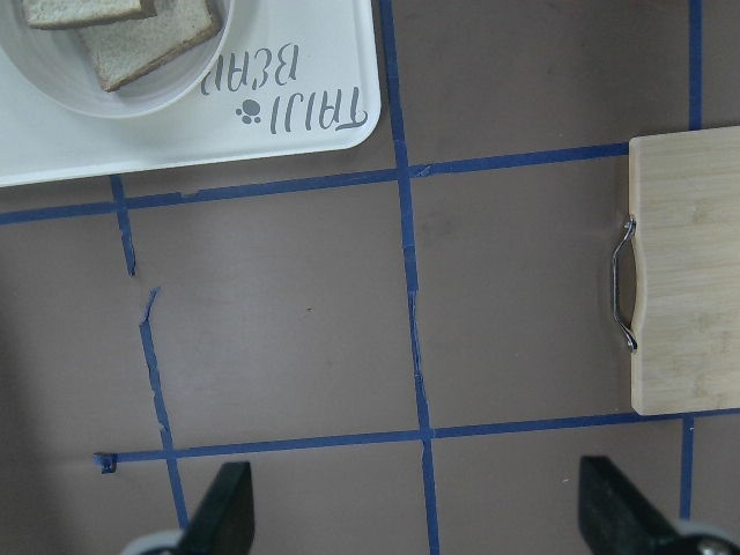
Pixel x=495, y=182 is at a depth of 0.45 metres.
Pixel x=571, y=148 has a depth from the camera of 0.44 metres.
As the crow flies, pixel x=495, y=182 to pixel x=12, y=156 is 0.41 metres.
